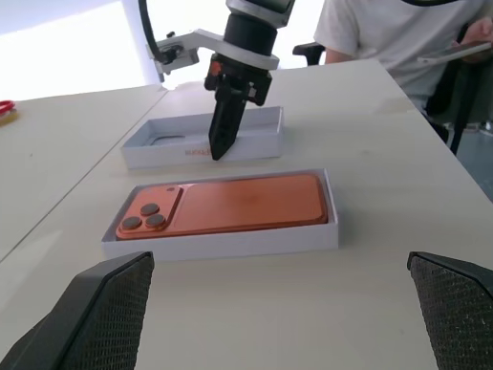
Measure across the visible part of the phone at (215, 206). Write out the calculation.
Real size ≈ 15.5 cm
Edges: (125, 214), (324, 198)
Size in the image = √((324 − 125)² + (214 − 198)²) = 200 px
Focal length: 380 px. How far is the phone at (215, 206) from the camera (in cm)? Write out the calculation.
Depth = focal length × real size ÷ size in the image = 380 × 15.5 ÷ 200 = 29.4 cm
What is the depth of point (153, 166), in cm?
43.0
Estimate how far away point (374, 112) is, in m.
0.477
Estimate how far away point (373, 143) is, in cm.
39.9
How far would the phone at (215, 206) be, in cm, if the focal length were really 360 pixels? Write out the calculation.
Depth = focal length × real size ÷ size in the image = 360 × 15.5 ÷ 200 = 27.9 cm
